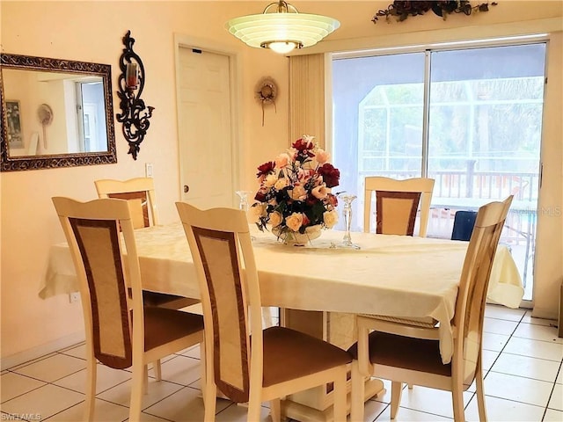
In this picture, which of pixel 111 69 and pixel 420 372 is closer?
pixel 420 372

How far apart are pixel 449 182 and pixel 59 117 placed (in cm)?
302

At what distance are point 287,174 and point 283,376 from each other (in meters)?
0.90

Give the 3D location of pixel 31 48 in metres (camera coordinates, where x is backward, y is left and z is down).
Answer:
(-3.12, 1.47, -0.95)

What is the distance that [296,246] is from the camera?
2.55m

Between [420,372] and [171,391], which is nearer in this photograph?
[420,372]

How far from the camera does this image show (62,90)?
10.8ft

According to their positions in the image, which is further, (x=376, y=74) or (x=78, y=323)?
(x=376, y=74)

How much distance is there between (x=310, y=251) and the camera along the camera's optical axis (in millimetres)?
2465

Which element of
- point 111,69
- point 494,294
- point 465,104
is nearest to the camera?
point 494,294

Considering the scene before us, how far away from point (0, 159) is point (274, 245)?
1.65 m

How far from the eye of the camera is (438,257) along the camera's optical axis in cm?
235

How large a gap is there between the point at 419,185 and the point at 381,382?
1145mm

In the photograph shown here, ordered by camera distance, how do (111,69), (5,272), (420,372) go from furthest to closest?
(111,69), (5,272), (420,372)

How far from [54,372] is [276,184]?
182cm

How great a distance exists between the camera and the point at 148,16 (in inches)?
153

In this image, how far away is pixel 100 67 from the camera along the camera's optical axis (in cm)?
354

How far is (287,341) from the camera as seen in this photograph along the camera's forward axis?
2186mm

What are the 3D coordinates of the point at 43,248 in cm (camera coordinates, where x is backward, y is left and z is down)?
(-327, 147, 23)

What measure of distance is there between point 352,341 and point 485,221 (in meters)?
0.94

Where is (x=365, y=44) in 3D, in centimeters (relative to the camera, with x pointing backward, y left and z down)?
(-435, -69, -137)

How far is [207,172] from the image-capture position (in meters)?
4.70

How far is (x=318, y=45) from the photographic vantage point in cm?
449
